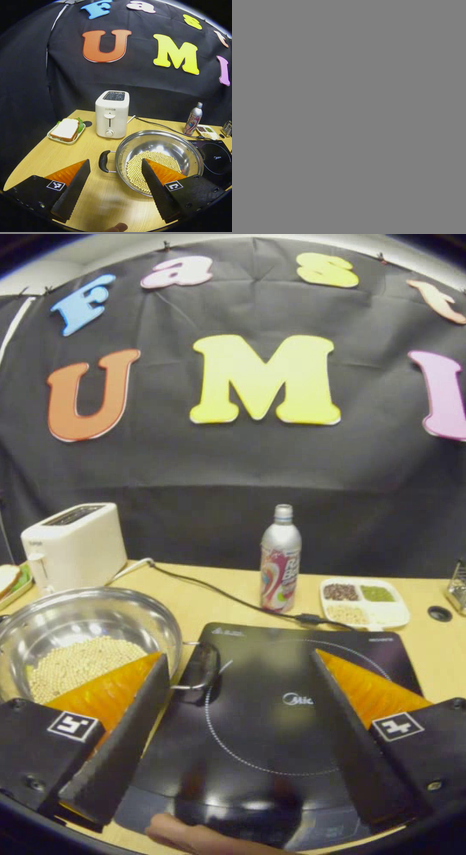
Looking through the camera, the desk at <42, 158> is about 24.8 centimeters away.
The scene depth at point <90, 112> is 57.2 centimeters.
Taking depth into account, the desk at <42, 158> and the shiny steel pot at <160, 159> are 38.8 centimeters apart.
The estimated depth of the shiny steel pot at <160, 159> from the camera is 28.0 centimeters.
The estimated depth of point <51, 124> from the camera is 63.2 centimeters.
Measured from the camera, the closer of point <65, 147> and point <157, 55> is point <65, 147>.
The nearer to the camera, of point <170, 115> and point <175, 65>, is point <175, 65>.
